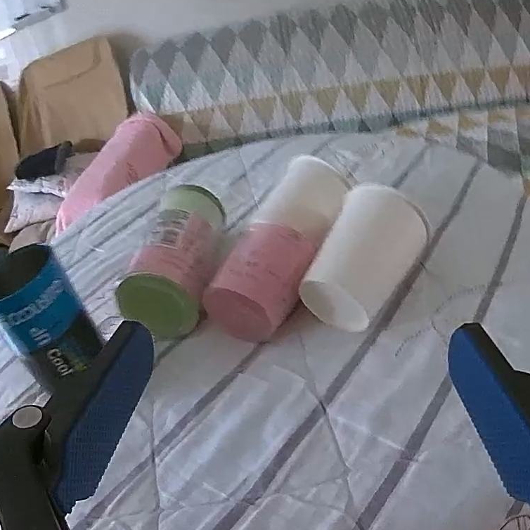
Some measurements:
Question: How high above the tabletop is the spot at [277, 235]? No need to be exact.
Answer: Approx. 2 inches

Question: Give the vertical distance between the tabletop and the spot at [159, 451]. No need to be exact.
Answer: Approx. 0 inches

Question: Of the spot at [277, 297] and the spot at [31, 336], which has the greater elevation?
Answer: The spot at [31, 336]

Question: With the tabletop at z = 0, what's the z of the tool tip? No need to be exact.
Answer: Approx. 5 inches

